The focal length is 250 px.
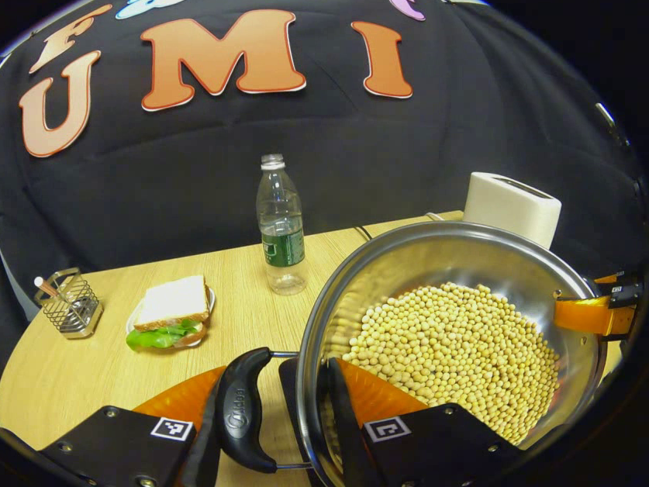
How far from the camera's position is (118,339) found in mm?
229

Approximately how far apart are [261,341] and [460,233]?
9.63 inches

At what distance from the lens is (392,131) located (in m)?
0.534

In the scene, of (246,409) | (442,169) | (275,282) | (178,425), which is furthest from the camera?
(442,169)

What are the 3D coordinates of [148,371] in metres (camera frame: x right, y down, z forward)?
(-0.192, 0.170, 0.193)

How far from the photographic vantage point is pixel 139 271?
0.404 metres

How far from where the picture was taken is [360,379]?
0.362ft

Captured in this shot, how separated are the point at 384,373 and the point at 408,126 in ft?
2.002

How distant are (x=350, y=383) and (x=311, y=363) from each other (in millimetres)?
25

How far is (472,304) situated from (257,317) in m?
0.255

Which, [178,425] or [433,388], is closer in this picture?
[178,425]

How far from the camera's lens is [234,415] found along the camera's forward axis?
75 millimetres

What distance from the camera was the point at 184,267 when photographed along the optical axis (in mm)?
414

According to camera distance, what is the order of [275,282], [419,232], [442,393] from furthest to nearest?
[275,282] → [419,232] → [442,393]

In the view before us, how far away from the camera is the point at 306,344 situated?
118mm

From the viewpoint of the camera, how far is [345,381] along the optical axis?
108mm

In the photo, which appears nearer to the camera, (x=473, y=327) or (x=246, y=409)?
(x=246, y=409)

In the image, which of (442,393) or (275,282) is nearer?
(442,393)

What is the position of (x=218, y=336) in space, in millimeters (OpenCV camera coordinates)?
(-125, 130, 261)

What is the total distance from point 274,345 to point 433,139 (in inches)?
25.57

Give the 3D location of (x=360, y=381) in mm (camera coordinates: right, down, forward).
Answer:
(22, 79, 108)

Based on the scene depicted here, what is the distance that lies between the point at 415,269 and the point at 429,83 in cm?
59.9

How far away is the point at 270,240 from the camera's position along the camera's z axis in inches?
11.64
